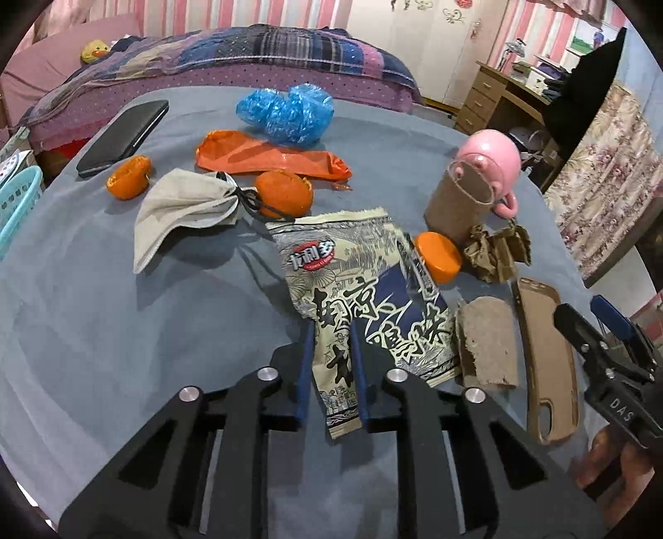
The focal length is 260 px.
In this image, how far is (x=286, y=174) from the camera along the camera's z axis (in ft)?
0.56

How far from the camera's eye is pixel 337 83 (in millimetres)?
845

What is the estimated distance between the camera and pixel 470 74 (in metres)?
1.84

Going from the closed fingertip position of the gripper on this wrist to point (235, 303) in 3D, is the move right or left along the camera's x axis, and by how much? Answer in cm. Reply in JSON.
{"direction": "left", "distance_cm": 5.3}

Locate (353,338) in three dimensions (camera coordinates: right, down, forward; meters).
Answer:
(0.009, 0.031, 0.104)

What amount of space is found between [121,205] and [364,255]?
0.650ft

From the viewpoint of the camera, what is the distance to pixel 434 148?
0.936ft

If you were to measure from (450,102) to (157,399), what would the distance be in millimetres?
3087

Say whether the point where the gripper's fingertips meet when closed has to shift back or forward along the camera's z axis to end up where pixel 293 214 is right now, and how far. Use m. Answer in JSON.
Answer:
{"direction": "forward", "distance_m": 0.040}

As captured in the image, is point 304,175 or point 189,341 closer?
point 189,341

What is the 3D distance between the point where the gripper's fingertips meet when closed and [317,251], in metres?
0.04

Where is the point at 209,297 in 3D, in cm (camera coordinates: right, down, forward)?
(-6.9, 1.9, 13.3)

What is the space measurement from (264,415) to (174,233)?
14.1 centimetres

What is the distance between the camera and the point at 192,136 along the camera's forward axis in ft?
0.71

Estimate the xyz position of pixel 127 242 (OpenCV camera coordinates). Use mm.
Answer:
(-145, -15, 139)

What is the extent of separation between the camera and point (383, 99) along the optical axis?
917 mm

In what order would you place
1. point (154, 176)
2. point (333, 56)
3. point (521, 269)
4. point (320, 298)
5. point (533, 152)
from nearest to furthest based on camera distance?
point (320, 298) < point (154, 176) < point (521, 269) < point (333, 56) < point (533, 152)

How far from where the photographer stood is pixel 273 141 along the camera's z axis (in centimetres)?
21.9

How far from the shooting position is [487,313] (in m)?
0.13

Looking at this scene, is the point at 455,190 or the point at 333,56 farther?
the point at 333,56

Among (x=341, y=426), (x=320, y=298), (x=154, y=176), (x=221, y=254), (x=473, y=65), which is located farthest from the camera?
(x=473, y=65)

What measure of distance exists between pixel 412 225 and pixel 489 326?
104 mm

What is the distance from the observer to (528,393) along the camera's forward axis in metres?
0.13

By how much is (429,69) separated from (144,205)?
9.171ft

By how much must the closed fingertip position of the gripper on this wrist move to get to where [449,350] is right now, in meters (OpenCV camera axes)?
(0.068, 0.015, 0.000)

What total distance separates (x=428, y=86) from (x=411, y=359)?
2.85 m

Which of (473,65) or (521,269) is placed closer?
(521,269)
